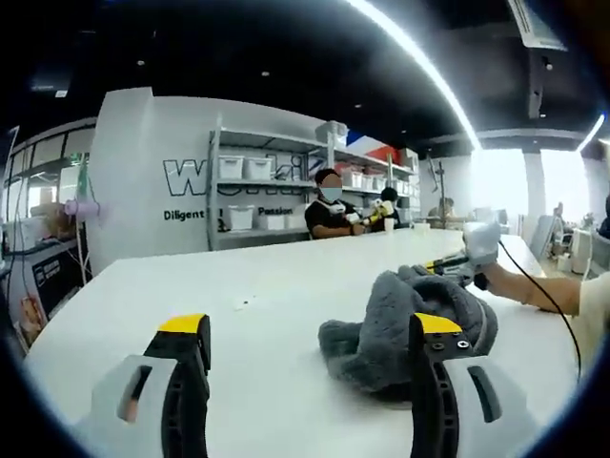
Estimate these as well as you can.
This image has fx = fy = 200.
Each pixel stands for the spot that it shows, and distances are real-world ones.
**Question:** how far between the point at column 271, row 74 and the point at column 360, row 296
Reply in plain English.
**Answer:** The point at column 271, row 74 and the point at column 360, row 296 sit about 276 cm from each other.

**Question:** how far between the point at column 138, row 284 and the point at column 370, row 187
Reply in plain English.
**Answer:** The point at column 138, row 284 and the point at column 370, row 187 sit about 344 cm from each other.

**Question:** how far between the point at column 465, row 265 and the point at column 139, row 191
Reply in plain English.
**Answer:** The point at column 465, row 265 and the point at column 139, row 191 sit about 279 cm from each other.

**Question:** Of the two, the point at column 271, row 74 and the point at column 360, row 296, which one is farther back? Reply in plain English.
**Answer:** Of the point at column 271, row 74 and the point at column 360, row 296, the more distant from the viewpoint is the point at column 271, row 74.

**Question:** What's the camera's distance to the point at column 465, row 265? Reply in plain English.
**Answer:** The camera is separated from the point at column 465, row 265 by 29 cm.

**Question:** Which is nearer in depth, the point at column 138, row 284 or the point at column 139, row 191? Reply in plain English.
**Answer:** Of the point at column 138, row 284 and the point at column 139, row 191, the shallower in depth is the point at column 138, row 284.

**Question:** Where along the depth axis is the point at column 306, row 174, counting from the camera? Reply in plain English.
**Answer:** The distance from the camera to the point at column 306, row 174 comes out to 318 cm.

